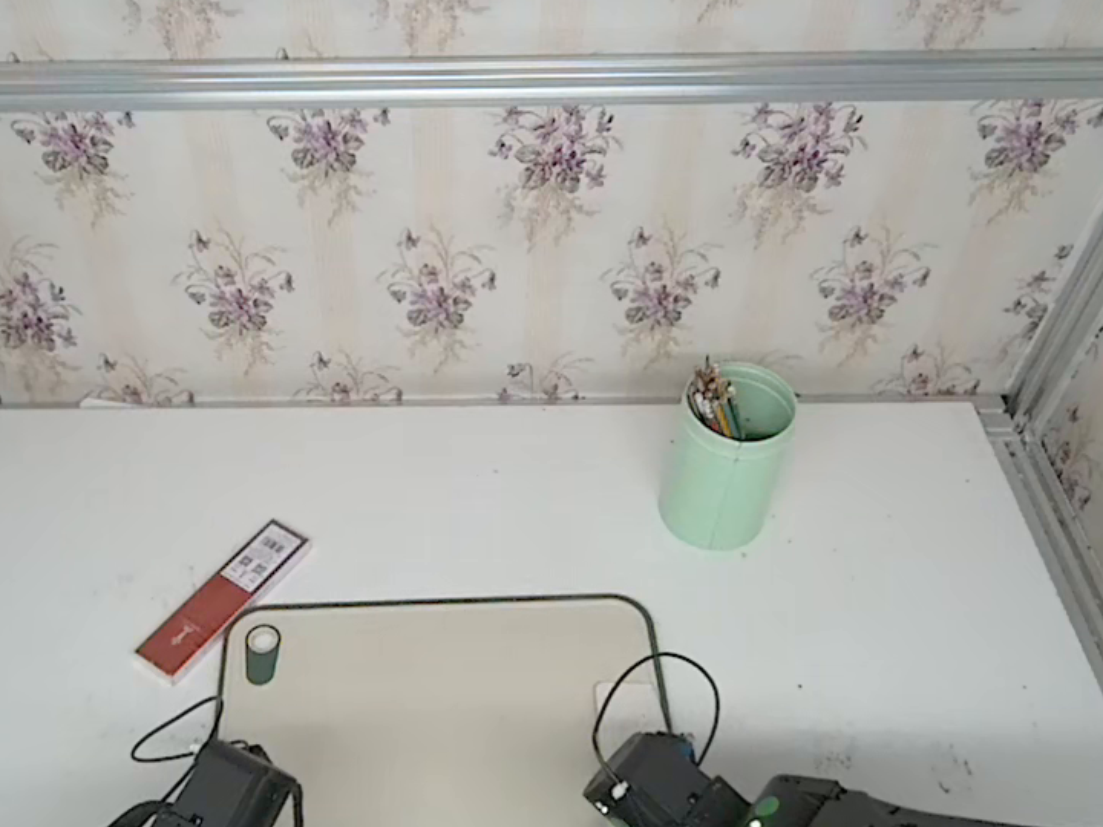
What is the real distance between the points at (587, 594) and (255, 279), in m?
0.471
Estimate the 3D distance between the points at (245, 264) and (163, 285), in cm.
9.1
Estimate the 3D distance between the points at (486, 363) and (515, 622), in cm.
33.5
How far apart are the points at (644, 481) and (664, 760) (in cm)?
51.0
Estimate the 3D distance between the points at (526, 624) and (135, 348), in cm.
53.3
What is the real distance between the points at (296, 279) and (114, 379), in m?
0.247
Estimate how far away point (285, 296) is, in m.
1.173
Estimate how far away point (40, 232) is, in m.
1.118
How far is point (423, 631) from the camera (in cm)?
103.4
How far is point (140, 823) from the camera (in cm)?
69.0
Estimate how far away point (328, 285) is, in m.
1.163
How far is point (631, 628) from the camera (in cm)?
103.9
